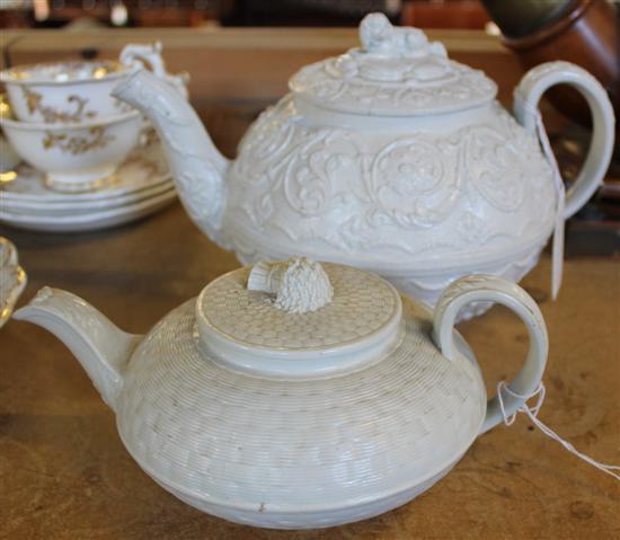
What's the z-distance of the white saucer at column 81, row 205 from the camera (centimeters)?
65.7 cm.

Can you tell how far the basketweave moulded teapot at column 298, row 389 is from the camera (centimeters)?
40.9 cm.

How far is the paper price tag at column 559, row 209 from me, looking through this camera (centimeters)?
55.3 cm.

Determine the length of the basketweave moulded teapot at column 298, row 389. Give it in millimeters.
195 mm.

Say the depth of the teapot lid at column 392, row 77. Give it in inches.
20.1 in.

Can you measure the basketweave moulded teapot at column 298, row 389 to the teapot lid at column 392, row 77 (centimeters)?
17.2 cm.

